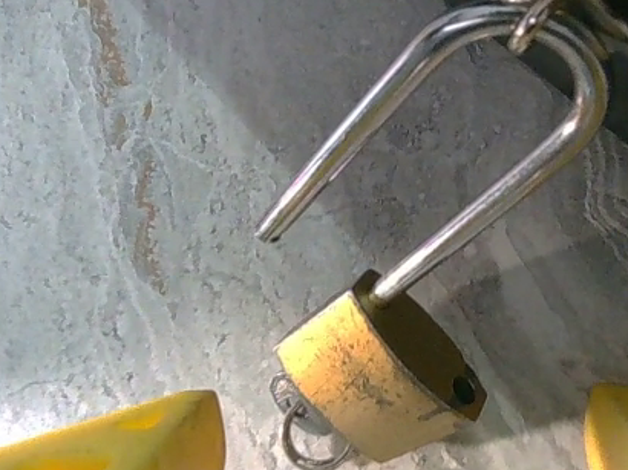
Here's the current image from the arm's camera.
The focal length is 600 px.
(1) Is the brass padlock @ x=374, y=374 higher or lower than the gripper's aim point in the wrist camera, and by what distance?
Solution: Go 0.6 centimeters up.
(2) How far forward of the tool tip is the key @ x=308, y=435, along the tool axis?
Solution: 2.0 centimeters from the fingertips.
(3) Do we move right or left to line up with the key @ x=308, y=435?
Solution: Left, judging by the image.
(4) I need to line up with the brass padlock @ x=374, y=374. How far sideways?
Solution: About 0.5 centimeters left.
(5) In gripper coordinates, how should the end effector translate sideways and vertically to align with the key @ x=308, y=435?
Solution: It's 1.9 centimeters left and 2.6 centimeters down.
